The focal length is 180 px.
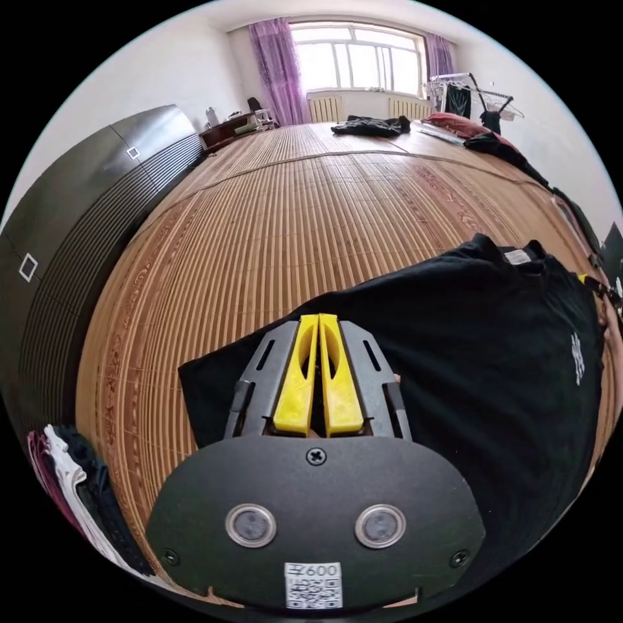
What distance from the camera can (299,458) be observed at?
44 millimetres

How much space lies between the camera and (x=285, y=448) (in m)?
0.047

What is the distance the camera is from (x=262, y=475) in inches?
1.55

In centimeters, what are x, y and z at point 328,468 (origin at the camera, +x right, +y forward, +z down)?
(0.4, 4.2, 4.4)

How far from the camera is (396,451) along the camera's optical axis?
0.045 metres

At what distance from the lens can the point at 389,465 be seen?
0.135ft

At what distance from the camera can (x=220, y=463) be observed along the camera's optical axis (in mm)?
41

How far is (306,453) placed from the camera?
0.151 feet

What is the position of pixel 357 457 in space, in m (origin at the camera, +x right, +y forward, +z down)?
(0.013, 0.044, 0.042)

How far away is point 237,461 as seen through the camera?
4.2 cm

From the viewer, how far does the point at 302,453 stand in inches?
1.80

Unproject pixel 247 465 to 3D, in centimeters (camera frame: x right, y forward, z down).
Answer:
(-2.0, 4.1, 4.4)
